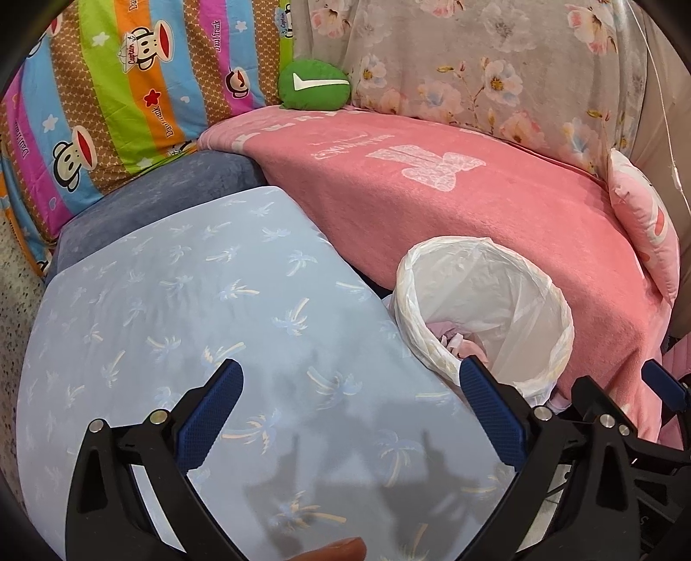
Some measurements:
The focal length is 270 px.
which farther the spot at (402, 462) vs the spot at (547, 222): The spot at (547, 222)
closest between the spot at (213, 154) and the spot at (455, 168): The spot at (455, 168)
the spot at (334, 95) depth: 100 centimetres
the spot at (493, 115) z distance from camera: 72 centimetres
